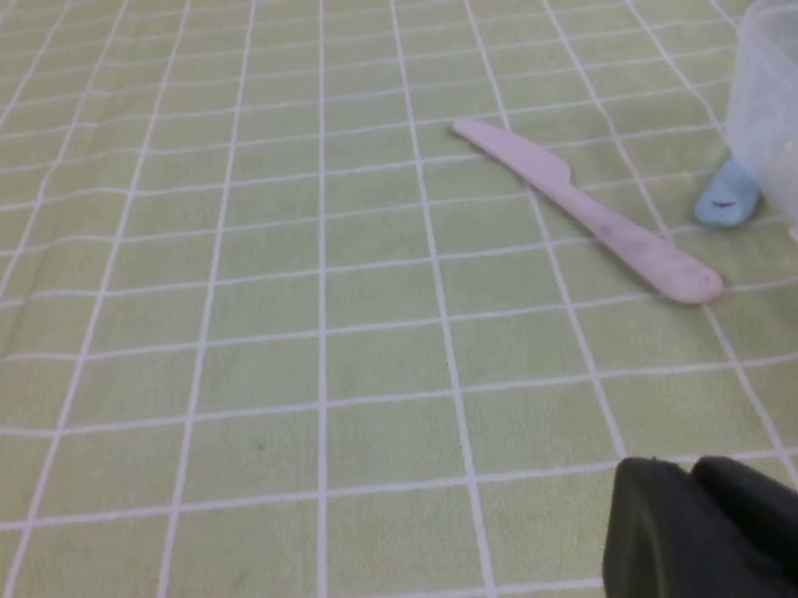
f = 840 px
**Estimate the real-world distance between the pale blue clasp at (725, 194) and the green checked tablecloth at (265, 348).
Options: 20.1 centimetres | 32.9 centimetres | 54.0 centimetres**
20.1 centimetres

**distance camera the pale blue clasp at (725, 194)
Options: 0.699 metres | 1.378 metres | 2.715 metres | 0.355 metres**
0.355 metres

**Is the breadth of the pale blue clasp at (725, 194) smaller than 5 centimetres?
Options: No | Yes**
Yes

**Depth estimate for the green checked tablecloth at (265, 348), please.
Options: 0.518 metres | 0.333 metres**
0.333 metres

